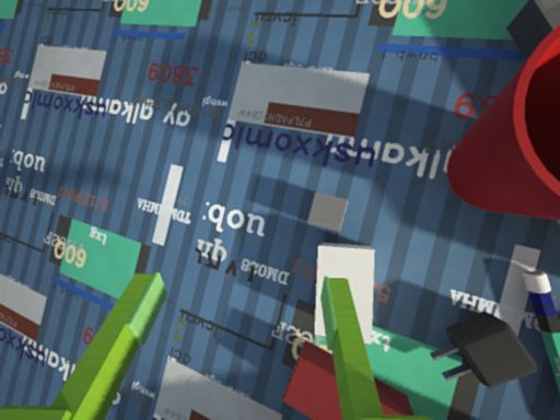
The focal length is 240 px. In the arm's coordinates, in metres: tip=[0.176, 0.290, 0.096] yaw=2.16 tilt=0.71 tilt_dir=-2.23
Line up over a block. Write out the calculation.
Block: pixel (327, 211)
Where the gripper would land if lowered straight down: (291, 256)
Error right in the picture ≈ 0.029 m
Error up in the picture ≈ 0.035 m
Picture right, in the arm's axes = (cos(yaw), sin(yaw)) = (cos(2.16), sin(2.16)) = (-0.556, 0.831)
Picture up, in the arm's axes = (-sin(yaw), cos(yaw)) = (-0.831, -0.556)
Move = error right * picture right + error up * picture up = 0.029 * (-0.556, 0.831) + 0.035 * (-0.831, -0.556) = (-0.045, 0.005) m
New position = tip + move = (0.176, 0.290) + (-0.045, 0.005) = (0.131, 0.295) m
Distance to move = sqrt((-0.045)^2 + 0.005^2) = 0.045 m
Lined up before the move (within 0.02 m)? 0.045 >= 0.02, so no
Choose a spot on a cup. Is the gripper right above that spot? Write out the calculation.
Cup: pixel (506, 149)
Where the gripper would land if lowered straight down: (291, 256)
Error right in the picture ≈ 0.098 m
Error up in the picture ≈ 0.055 m
Picture right, in the arm's axes = (cos(yaw), sin(yaw)) = (cos(2.16), sin(2.16)) = (-0.556, 0.831)
Picture up, in the arm's axes = (-sin(yaw), cos(yaw)) = (-0.831, -0.556)
Move = error right * picture right + error up * picture up = 0.098 * (-0.556, 0.831) + 0.055 * (-0.831, -0.556) = (-0.100, 0.051) m
New position = tip + move = (0.176, 0.290) + (-0.100, 0.051) = (0.076, 0.341) m
Distance to move = sqrt((-0.100)^2 + 0.051^2) = 0.112 m
Lined up (within 0.02 m)? 0.112 >= 0.02, so no
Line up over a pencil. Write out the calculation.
Pencil: pixel (545, 316)
Where the gripper would land if lowered straight down: (291, 256)
Error right in the picture ≈ 0.153 m
Error up in the picture ≈ -0.024 m
Picture right, in the arm's axes = (cos(yaw), sin(yaw)) = (cos(2.16), sin(2.16)) = (-0.556, 0.831)
Picture up, in the arm's axes = (-sin(yaw), cos(yaw)) = (-0.831, -0.556)
Move = error right * picture right + error up * picture up = 0.153 * (-0.556, 0.831) + (-0.024) * (-0.831, -0.556) = (-0.065, 0.140) m
New position = tip + move = (0.176, 0.290) + (-0.065, 0.140) = (0.111, 0.430) m
Distance to move = sqrt((-0.065)^2 + 0.140^2) = 0.154 m
Lined up before the move (within 0.02 m)? 0.154 >= 0.02, so no
